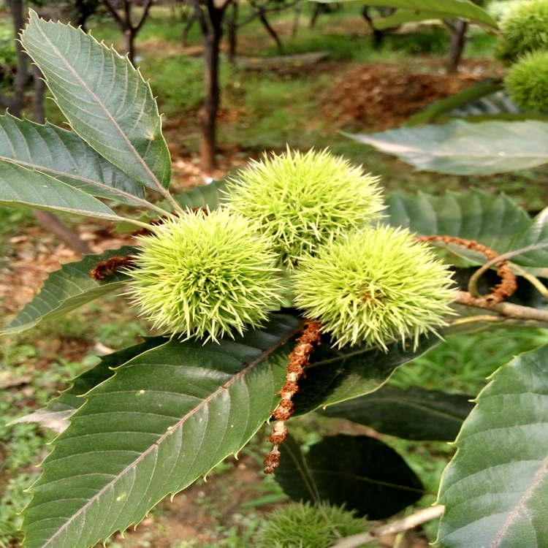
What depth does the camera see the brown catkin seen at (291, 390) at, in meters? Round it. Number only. 0.24
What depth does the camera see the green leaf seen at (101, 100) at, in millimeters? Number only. 273
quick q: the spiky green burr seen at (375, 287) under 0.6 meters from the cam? Yes
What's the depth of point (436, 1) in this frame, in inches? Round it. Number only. 15
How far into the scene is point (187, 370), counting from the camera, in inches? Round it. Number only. 10
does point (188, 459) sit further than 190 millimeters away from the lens Yes
